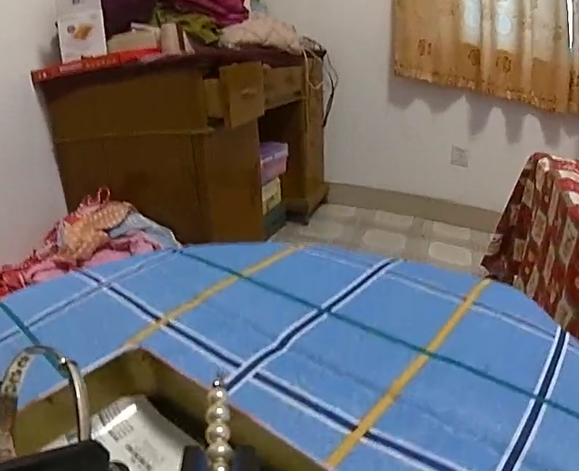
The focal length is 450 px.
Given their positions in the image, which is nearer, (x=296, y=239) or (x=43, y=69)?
(x=43, y=69)

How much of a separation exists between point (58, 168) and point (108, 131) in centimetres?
27.1

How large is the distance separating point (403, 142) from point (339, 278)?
189.7 centimetres

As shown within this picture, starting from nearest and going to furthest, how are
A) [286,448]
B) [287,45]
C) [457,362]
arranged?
[286,448] < [457,362] < [287,45]

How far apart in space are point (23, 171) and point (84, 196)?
22.5 cm

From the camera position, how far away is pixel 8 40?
3.431 ft

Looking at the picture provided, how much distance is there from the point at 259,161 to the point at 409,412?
1269mm

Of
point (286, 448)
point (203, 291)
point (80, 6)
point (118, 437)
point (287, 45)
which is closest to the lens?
point (286, 448)

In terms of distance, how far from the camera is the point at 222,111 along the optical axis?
1.126 metres

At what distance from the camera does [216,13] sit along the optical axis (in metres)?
1.421

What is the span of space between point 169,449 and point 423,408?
13.9 centimetres

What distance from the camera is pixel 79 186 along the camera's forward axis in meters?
1.325

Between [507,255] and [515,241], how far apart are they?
7.3cm

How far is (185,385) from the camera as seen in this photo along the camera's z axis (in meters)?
0.199

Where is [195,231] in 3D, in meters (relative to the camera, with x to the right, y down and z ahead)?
(-0.265, -0.013, 1.247)

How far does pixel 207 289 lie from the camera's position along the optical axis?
33.3 centimetres

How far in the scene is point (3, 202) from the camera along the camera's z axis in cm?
112.2

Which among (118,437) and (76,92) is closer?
(118,437)

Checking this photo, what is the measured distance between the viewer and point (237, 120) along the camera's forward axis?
1.163 m

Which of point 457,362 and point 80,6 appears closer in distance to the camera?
point 457,362

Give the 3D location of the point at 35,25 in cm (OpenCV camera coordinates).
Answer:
(-73.8, -72.2, 112.9)

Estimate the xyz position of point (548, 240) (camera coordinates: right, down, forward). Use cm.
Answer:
(54.6, -2.4, 82.4)

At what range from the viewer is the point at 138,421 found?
21.2cm
